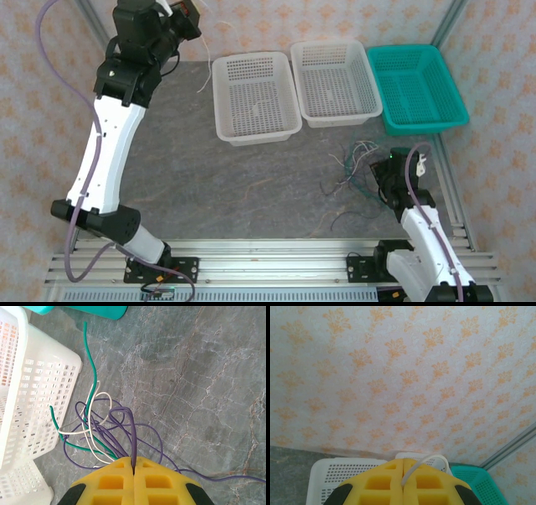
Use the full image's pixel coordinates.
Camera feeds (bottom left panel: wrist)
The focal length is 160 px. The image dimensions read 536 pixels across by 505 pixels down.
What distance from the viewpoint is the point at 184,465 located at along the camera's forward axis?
16.6 centimetres

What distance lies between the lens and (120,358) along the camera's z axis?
0.23 meters

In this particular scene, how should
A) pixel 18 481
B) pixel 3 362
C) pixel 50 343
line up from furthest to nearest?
1. pixel 3 362
2. pixel 18 481
3. pixel 50 343

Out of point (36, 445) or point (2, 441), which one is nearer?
point (2, 441)

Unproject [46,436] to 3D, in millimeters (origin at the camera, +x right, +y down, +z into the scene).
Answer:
(-152, 56, 278)

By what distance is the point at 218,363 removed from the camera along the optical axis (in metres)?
0.15

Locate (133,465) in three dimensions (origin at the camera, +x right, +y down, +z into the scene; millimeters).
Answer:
(-1, 30, 79)

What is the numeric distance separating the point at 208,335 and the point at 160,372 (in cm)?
6.0

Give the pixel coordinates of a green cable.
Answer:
(90, 359)

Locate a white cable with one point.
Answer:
(90, 406)

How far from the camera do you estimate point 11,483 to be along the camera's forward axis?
0.29 metres

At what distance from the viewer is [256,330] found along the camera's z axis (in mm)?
133

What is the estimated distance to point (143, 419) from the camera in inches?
7.82

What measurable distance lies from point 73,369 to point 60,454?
0.17 meters

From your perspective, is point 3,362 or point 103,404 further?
point 3,362

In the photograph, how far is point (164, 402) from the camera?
0.599 ft

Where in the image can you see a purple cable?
[134,434]

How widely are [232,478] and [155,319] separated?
185 millimetres

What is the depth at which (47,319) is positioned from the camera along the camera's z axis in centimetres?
36.8

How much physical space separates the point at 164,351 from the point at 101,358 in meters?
0.11
